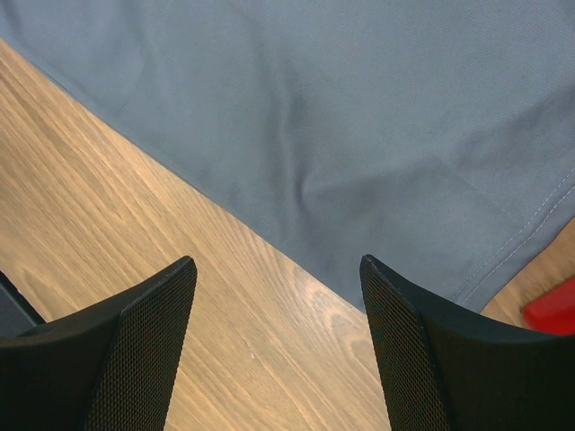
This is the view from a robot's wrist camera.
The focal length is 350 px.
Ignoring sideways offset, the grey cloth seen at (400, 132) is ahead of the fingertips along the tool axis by 8.7 centimeters.
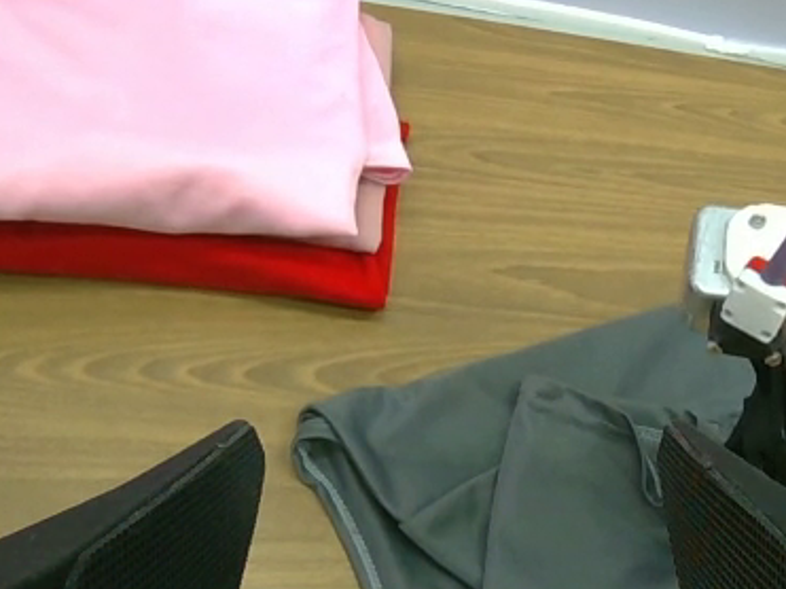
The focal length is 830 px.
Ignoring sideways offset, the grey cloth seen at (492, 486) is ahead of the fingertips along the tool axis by 13.0 centimeters.
